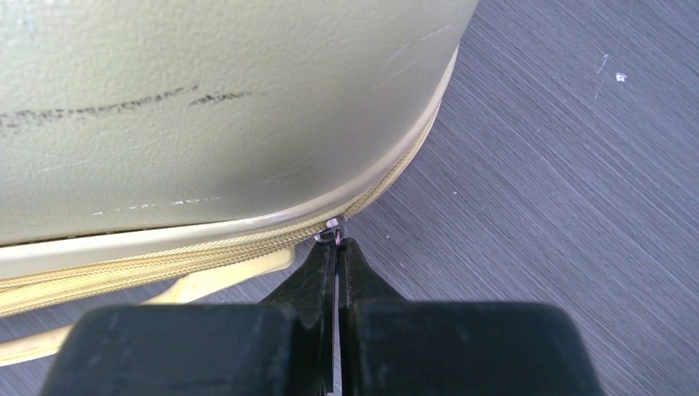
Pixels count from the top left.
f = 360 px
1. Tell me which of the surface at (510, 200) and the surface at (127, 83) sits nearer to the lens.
the surface at (127, 83)
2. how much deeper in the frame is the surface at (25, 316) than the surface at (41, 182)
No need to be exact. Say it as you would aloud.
one hundred fifty-seven millimetres
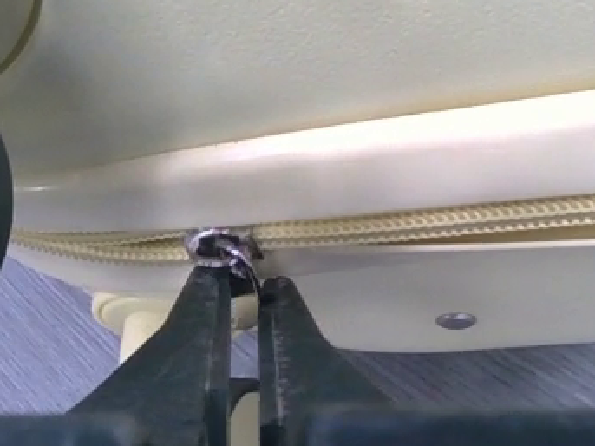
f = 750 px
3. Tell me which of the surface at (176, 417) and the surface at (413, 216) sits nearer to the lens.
the surface at (176, 417)
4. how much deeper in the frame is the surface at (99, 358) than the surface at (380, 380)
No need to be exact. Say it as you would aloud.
forty-two millimetres
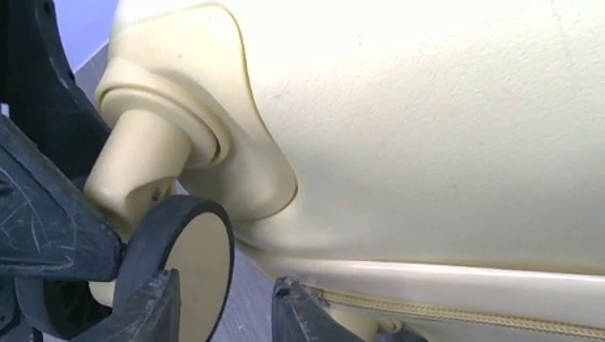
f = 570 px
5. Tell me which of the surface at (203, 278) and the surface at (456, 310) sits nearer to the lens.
the surface at (203, 278)
